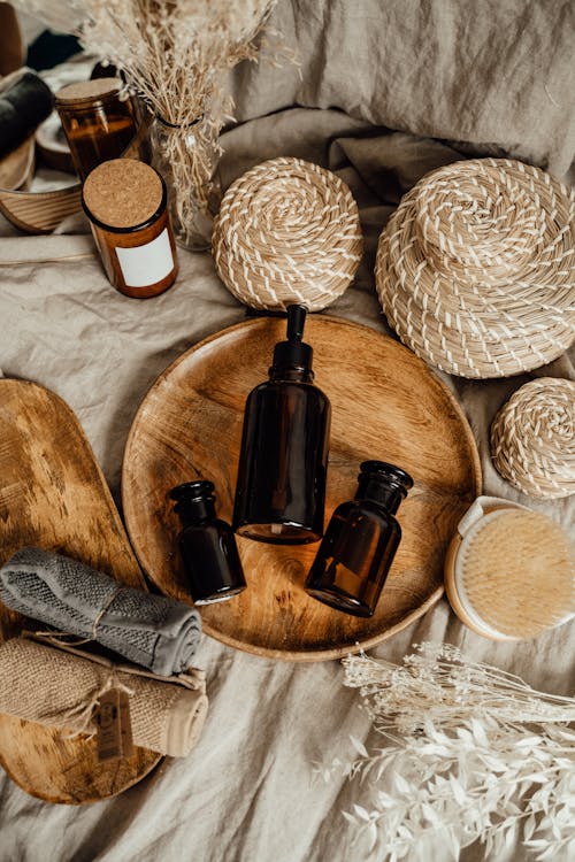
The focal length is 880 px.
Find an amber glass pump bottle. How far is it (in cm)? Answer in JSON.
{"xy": [284, 448], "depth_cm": 72.8}
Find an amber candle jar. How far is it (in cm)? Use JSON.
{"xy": [131, 226], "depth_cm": 77.2}
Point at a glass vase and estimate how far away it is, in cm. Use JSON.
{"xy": [189, 177], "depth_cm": 82.5}
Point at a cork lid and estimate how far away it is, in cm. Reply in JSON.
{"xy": [123, 193], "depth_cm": 78.0}
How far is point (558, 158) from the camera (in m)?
0.796
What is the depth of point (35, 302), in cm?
86.7
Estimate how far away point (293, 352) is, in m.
0.752
